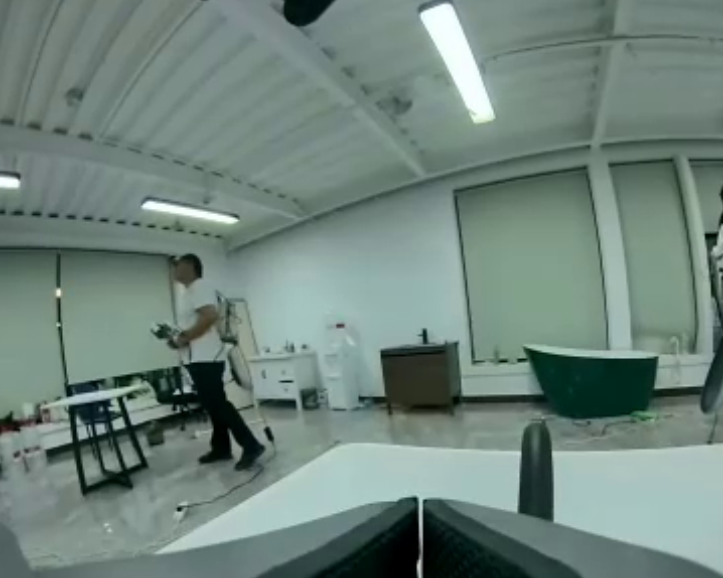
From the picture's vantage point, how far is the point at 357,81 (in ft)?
12.038

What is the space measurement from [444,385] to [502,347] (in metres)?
1.204

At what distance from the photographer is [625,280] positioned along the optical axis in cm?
353.8

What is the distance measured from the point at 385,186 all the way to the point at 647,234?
4498 mm

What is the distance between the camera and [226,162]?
5.042m

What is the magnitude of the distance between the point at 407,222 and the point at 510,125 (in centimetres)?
233.1

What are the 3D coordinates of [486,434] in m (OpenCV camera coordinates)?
(1.370, 1.602, 2.923)

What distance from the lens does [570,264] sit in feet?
13.245

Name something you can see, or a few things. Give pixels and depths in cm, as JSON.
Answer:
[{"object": "green tub", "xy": [591, 381], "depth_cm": 270.0}]

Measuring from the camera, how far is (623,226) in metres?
3.687

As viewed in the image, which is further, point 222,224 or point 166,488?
point 222,224

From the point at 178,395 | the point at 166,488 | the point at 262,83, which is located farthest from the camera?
the point at 178,395

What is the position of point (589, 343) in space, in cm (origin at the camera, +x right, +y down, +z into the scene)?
(341.3, 72.5, 373.9)

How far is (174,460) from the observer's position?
11.110 ft

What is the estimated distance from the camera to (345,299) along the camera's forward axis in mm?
5767

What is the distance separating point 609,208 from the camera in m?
3.790

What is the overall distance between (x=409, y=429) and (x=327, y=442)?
1.050 m

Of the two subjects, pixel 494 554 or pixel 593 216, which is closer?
pixel 494 554
